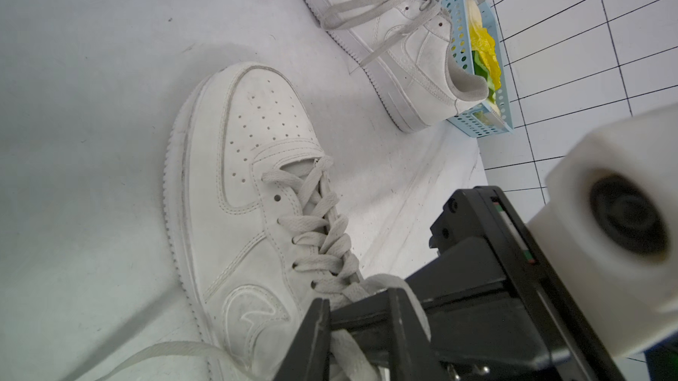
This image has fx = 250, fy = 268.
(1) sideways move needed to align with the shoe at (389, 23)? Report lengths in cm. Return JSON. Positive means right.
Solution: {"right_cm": 4.8}
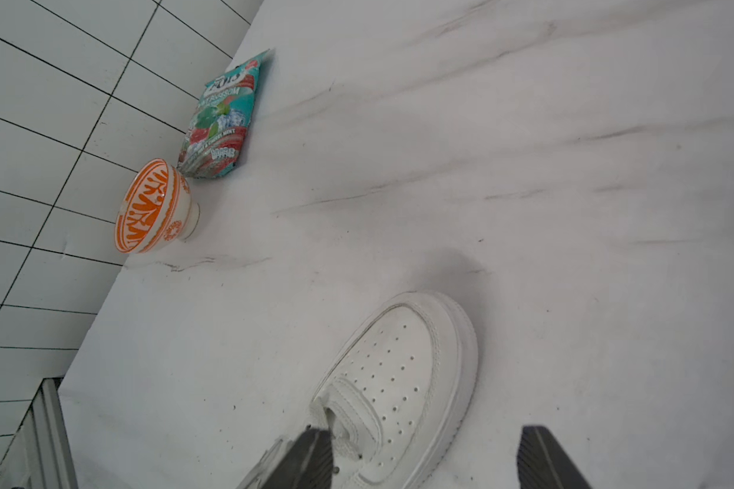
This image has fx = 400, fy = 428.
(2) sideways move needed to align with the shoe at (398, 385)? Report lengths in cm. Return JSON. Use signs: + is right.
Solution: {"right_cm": -1.5}
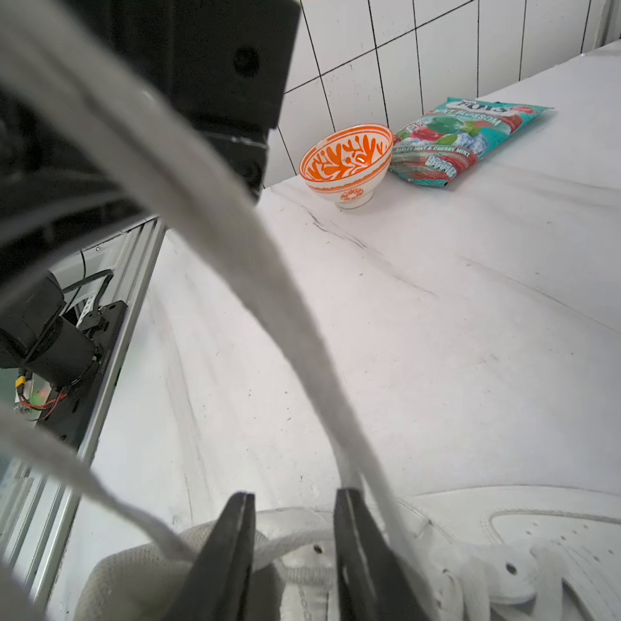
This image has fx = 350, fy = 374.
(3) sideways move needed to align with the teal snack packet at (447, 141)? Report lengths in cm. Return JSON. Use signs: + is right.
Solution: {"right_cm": 17.6}
